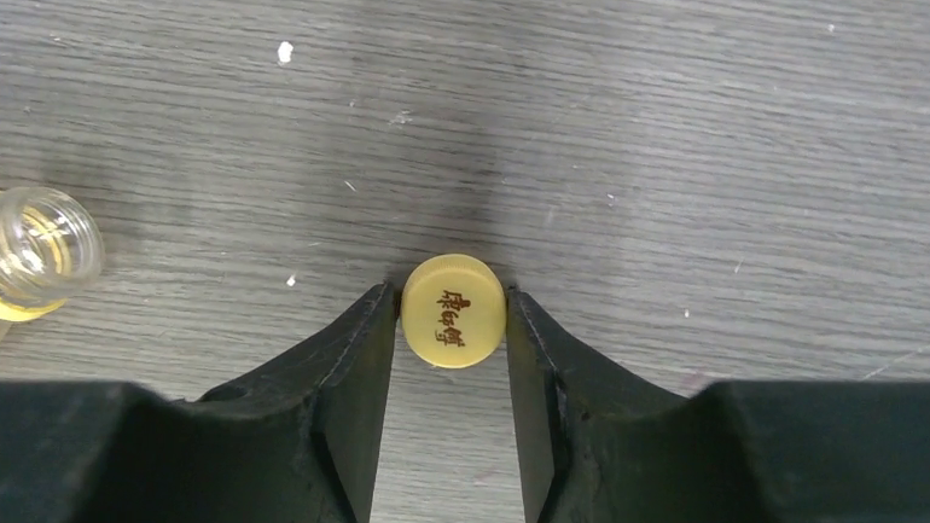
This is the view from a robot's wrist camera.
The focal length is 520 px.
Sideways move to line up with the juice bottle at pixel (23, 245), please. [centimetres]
Probably 9.1 centimeters left.
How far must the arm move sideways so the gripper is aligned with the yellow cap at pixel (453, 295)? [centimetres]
From here, 0.2 centimeters right.
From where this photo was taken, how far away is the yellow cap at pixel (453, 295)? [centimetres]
13.9 centimeters.
